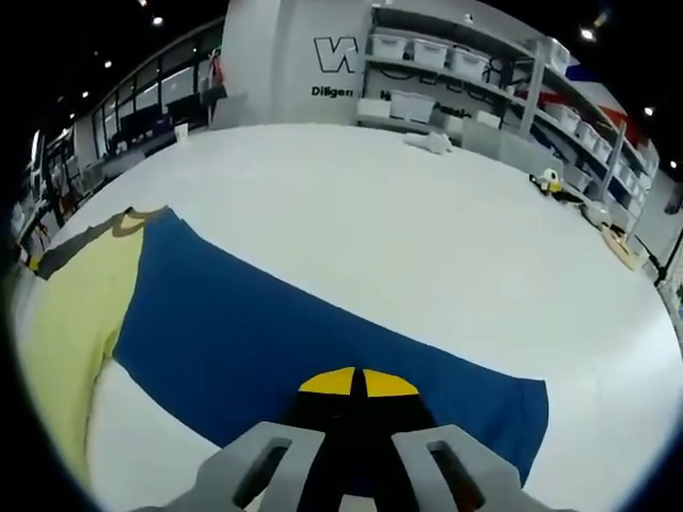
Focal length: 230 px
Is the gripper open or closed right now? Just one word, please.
Closed
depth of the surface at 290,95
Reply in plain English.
190.3 cm or so.
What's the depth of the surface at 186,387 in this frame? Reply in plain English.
It's roughly 9.6 cm from the lens.
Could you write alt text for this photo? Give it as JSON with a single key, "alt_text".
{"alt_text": "Fisheye view from a gripper above a color-blocked long-sleeved garment spread on a white table, with storage shelves behind it."}
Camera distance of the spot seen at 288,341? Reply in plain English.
Looks like 13.3 cm.
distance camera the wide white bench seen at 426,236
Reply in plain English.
It's roughly 23.8 cm from the lens.
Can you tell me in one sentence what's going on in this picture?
A gripper with yellow-tipped black fingers is held over a blue, pale yellow and grey garment lying on a big white table, with shelves of white bins in the background.
